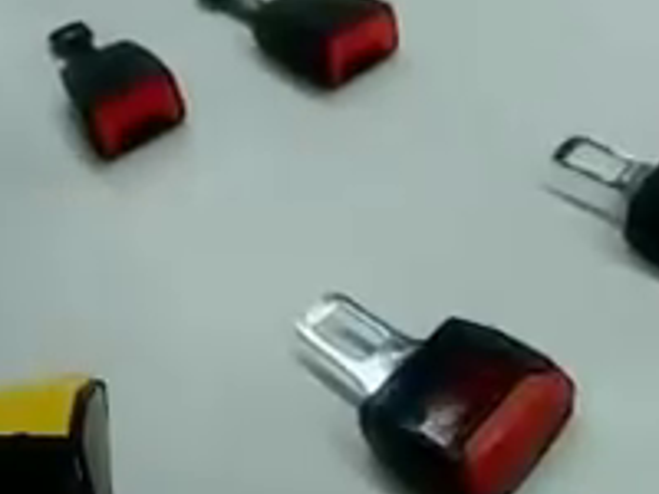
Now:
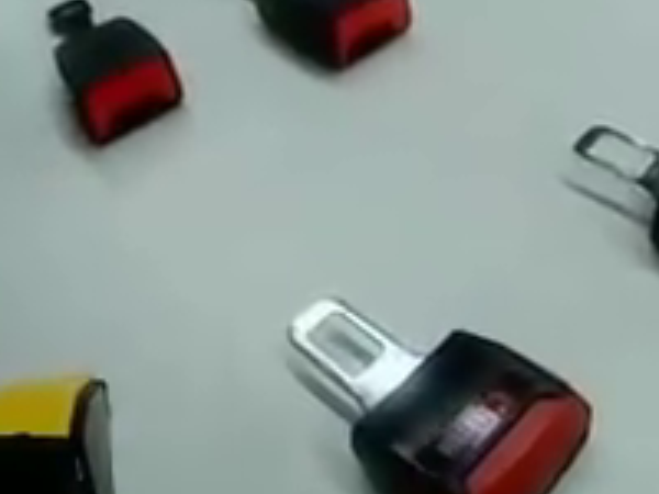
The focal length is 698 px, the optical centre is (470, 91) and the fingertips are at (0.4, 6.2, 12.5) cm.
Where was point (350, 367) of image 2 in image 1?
[354, 355]
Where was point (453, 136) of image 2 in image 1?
[440, 147]
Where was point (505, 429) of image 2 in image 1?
[498, 403]
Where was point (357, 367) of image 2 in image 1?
[360, 355]
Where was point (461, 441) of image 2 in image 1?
[457, 415]
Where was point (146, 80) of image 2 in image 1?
[150, 99]
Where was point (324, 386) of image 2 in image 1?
[330, 373]
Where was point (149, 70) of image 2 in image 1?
[153, 90]
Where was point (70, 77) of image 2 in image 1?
[77, 96]
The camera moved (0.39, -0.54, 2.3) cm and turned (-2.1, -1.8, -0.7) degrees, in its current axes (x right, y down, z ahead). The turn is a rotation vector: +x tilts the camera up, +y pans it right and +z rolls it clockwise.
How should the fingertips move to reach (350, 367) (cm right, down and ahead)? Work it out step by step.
Same point in image 1: (354, 355)
Lens distortion: significant, but it mostly cancels in the depth
Corrected for the turn = (354, 355) rotated by (2.1, 1.8, 0.7) degrees = (375, 324)
Shift in y = 324 − 367 = -43 px
Pixels from centre = 324 − 91 = 233 px
Depth = (focal length × move down − pixels from centre × move ahead) / shift = (698 × (-0.54) − 233 × 2.3) / (-43) = (-376.92 − 535.9) / (-43) = -912.82 / (-43) = 21.2 cm
Right of the camera ≈ -3.9 cm
Down from the camera ≈ 9.0 cm
From the fingertips = (right, down, depth) − fingertips = (-3.9, 9.0, 21.2) − (0.4, 6.2, 12.5) = (-4.3, 2.8, 8.7) cm
Would closing now pinch that exact spot? no
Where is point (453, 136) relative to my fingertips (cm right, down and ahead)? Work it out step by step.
Same point in image 1: (440, 147)
Lens distortion: small
Corrected for the turn = (440, 147) rotated by (2.1, 1.8, 0.7) degrees = (461, 121)
Shift in y = 121 − 136 = -15 px
Pixels from centre = 121 − 91 = 30 px
Depth = (focal length × move down − pixels from centre × move ahead) / shift = (698 × (-0.54) − 30 × 2.3) / (-15) = (-376.92 − 69) / (-15) = -445.92 / (-15) = 29.7 cm
Right of the camera = (x − centre x) × depth / focal length = (453 − 470) × 29.7 / 698 = -0.7 cm
Down from the camera = (y − centre y) × depth / focal length = (136 − 91) × 29.7 / 698 = 1.9 cm
From the fingertips = (right, down, depth) − fingertips = (-0.7, 1.9, 29.7) − (0.4, 6.2, 12.5) = (-1.1, -4.3, 17.2) cm
Would closing now pinch that exact spot? no
